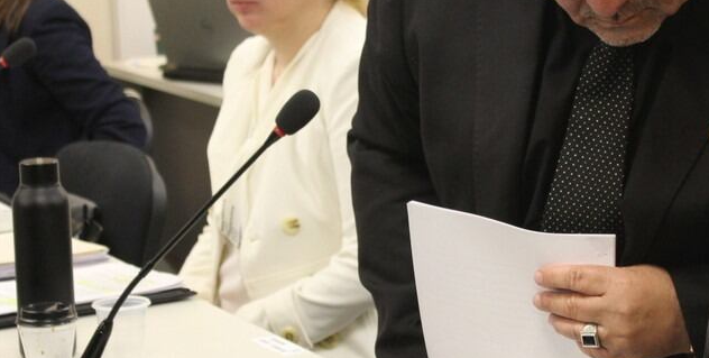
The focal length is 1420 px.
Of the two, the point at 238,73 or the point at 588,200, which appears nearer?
the point at 588,200

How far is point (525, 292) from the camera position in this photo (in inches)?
61.5

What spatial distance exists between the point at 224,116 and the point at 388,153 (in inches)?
50.3

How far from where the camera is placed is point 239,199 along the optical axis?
116 inches

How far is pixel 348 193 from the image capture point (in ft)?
8.86

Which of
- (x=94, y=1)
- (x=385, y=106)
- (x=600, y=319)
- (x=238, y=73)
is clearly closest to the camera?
(x=600, y=319)

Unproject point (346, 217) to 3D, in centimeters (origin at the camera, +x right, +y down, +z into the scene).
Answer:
(-2, 7, 276)

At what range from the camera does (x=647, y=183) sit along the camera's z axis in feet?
5.07

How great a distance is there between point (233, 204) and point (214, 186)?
7.6 inches

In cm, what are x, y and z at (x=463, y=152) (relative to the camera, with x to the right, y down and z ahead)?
(13, -3, 169)

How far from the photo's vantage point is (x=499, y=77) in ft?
5.46

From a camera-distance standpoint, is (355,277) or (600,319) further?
(355,277)

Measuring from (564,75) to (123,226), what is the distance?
175 centimetres

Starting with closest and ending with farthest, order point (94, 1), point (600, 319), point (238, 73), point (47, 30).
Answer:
1. point (600, 319)
2. point (238, 73)
3. point (47, 30)
4. point (94, 1)

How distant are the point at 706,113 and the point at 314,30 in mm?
1574

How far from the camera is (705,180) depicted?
1525mm

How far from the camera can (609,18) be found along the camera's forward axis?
1517 mm

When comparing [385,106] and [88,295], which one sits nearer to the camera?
[385,106]

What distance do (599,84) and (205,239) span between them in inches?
67.8

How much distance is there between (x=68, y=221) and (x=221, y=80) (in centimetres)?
316

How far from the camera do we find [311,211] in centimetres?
282

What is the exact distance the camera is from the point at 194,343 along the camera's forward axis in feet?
7.71

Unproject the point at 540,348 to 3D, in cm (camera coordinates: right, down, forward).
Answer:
(21, 19, 158)
